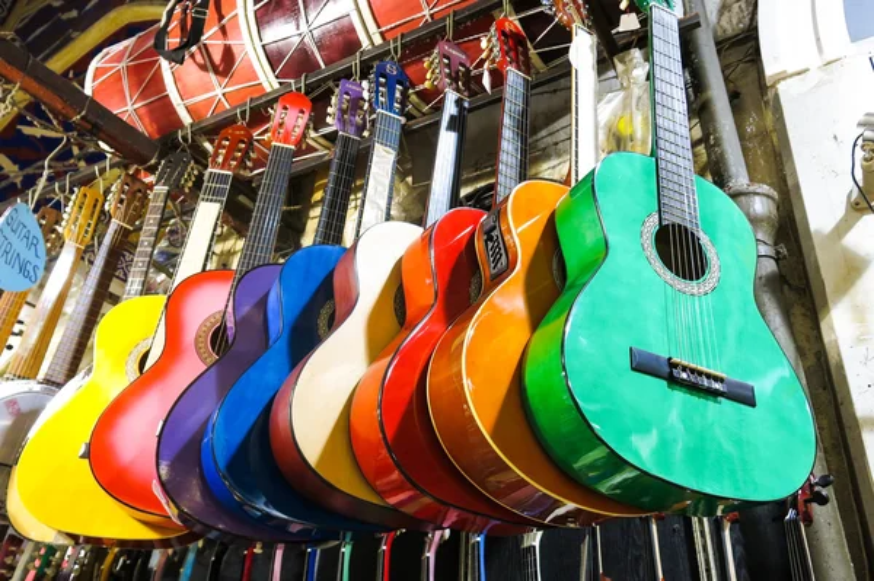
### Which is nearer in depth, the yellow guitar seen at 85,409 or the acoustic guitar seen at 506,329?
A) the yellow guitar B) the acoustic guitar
B) the acoustic guitar

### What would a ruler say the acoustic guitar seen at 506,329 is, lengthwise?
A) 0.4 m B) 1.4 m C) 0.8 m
C) 0.8 m

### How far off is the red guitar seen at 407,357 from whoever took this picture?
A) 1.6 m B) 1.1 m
A) 1.6 m

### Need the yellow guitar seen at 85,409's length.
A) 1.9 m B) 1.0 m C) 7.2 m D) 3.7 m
B) 1.0 m

